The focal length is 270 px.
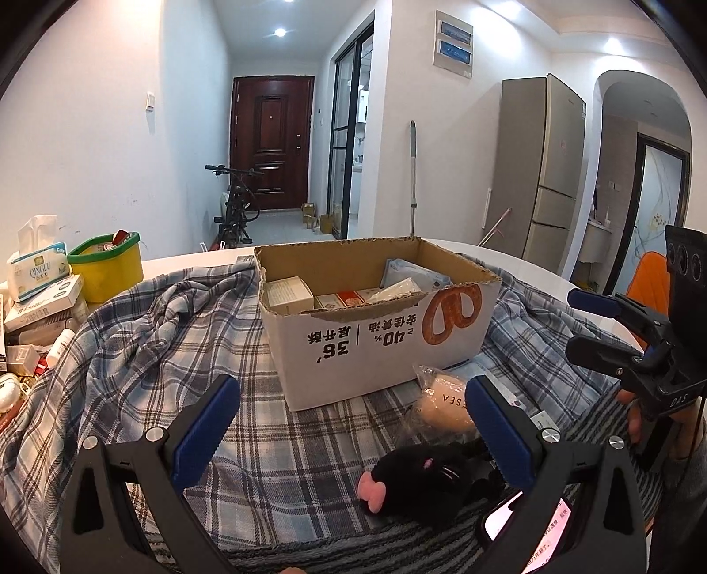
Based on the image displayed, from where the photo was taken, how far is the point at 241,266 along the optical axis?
371mm

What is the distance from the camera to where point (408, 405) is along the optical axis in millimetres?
223

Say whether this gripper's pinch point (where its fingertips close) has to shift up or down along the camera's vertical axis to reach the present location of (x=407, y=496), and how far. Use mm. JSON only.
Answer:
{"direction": "down", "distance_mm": 69}

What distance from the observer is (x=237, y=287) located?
13.95 inches

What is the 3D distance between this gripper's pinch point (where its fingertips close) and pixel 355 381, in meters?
0.09

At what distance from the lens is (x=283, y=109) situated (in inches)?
123.94

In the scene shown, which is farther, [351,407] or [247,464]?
[351,407]

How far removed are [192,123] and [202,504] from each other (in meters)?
2.24

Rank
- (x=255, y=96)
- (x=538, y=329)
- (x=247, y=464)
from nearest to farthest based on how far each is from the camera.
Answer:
(x=247, y=464) → (x=538, y=329) → (x=255, y=96)

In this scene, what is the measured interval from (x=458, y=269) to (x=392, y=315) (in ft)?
0.45

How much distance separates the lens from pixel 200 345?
266 millimetres

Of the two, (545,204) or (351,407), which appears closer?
(351,407)

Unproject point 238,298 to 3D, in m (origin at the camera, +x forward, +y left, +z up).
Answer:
(0.348, 0.156, 0.001)

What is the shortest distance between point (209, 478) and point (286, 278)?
208 mm

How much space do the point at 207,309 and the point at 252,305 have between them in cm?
6.4

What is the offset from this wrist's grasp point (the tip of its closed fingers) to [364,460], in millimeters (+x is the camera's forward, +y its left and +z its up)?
(38, -8, -80)

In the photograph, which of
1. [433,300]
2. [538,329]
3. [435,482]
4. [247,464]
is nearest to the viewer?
[435,482]

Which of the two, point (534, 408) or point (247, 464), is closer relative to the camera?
point (247, 464)

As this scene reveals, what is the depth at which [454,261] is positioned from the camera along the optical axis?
29.3cm

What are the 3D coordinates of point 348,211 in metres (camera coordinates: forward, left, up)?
(2.632, 0.043, 0.872)

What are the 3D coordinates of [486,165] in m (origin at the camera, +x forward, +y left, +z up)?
(1.655, -0.984, 0.983)

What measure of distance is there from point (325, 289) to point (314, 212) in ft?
11.05

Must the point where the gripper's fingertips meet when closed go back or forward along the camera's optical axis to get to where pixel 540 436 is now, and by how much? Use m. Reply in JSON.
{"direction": "back", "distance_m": 0.069}

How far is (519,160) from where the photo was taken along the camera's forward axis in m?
1.43

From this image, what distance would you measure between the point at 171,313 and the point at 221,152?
333.3 cm

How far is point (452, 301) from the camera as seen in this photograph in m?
0.22

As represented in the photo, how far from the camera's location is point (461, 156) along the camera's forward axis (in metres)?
1.57
